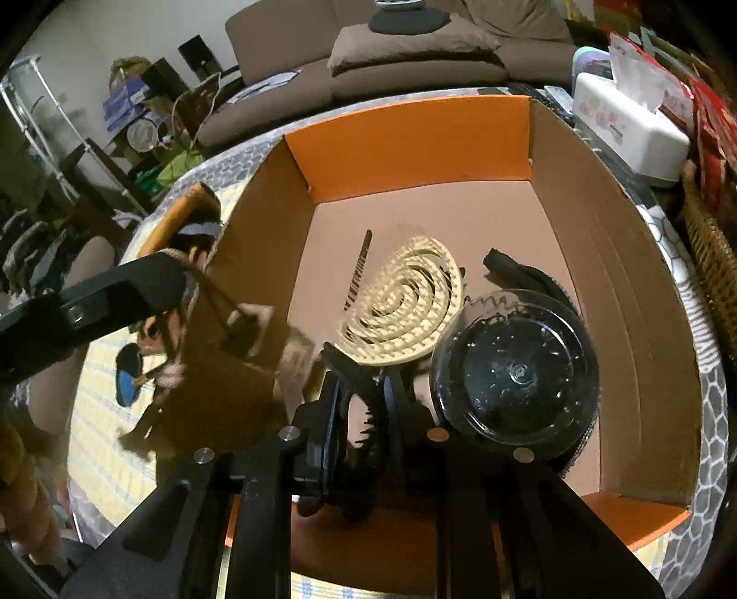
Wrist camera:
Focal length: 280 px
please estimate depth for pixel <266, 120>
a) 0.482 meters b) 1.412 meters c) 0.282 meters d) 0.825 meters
d) 0.825 meters
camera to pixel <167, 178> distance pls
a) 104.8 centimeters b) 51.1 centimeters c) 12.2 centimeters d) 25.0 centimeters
a) 104.8 centimeters
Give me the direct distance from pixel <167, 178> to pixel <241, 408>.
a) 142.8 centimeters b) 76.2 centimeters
a) 142.8 centimeters
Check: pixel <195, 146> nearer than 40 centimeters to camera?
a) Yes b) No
b) No
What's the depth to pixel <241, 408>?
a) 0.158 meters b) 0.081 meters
a) 0.158 meters
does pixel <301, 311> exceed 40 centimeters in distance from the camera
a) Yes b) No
b) No
